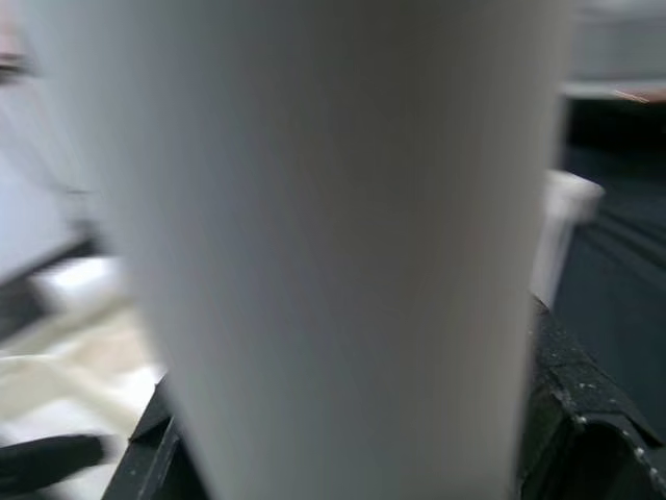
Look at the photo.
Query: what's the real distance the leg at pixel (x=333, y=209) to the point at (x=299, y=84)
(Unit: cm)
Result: 1.4 centimetres
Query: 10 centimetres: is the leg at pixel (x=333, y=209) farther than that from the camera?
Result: no
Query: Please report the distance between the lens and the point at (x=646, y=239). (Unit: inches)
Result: 16.8 inches
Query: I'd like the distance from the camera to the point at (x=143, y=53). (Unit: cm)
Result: 4.3 centimetres
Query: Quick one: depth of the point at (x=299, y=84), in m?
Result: 0.043 metres
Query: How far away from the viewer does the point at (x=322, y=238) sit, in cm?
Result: 4.9 centimetres
